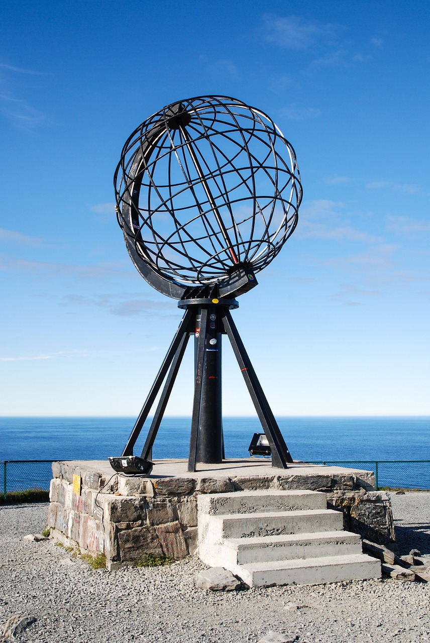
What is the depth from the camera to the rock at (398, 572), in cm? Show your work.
Opposite edges: (381, 569), (414, 574)
Physical size parallel to the image plane ≈ 36.3 cm
Size in pixels = √((414 - 381)² + (574 - 569)²) = 33 px
Focal length ≈ 600 px
Depth = focal length × physical size / size in pixels = 600 × 36.3 / 33 = 660.0 cm
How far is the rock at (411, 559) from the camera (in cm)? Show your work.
Opposite edges: (400, 556), (424, 563)
Physical size parallel to the image plane ≈ 30.6 cm
Size in pixels = √((424 - 400)² + (563 - 556)²) = 25 px
Depth = focal length × physical size / size in pixels = 600 × 30.6 / 25 = 734.4 cm
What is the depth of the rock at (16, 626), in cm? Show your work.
Opposite edges: (2, 642), (33, 617)
Physical size parallel to the image plane ≈ 34.3 cm
Size in pixels = √((33 - 2)² + (642 - 617)²) = 40 px
Depth = focal length × physical size / size in pixels = 600 × 34.3 / 40 = 514.5 cm
